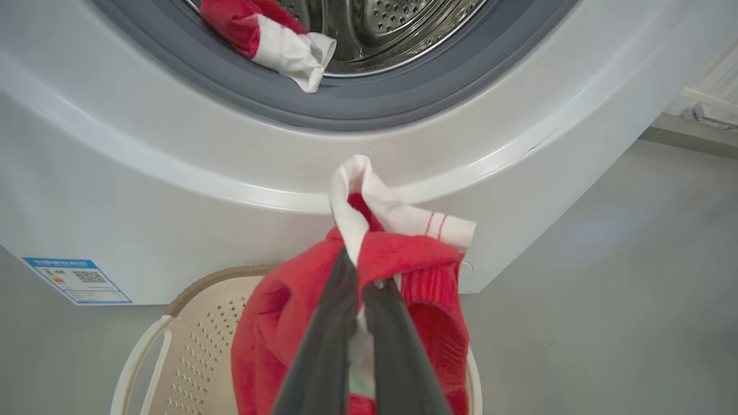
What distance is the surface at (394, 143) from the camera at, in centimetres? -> 23.3
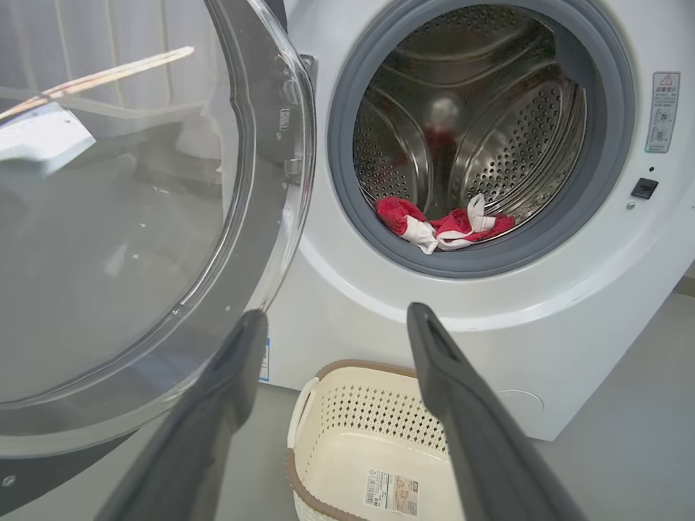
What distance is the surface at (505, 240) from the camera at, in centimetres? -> 44.5
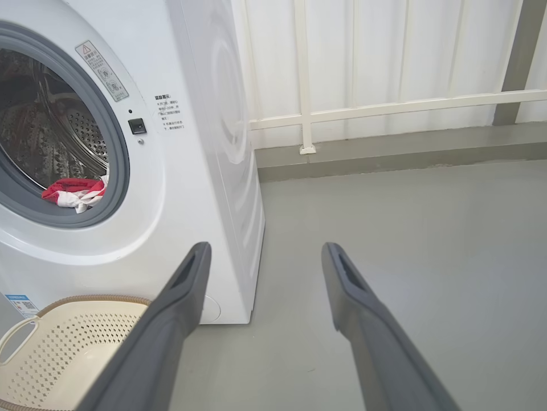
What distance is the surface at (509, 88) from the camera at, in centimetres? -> 101.4
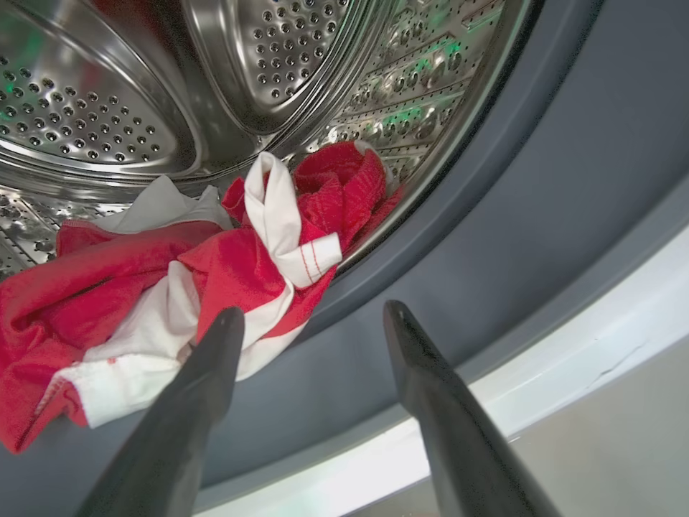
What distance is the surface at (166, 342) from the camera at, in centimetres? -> 15.0
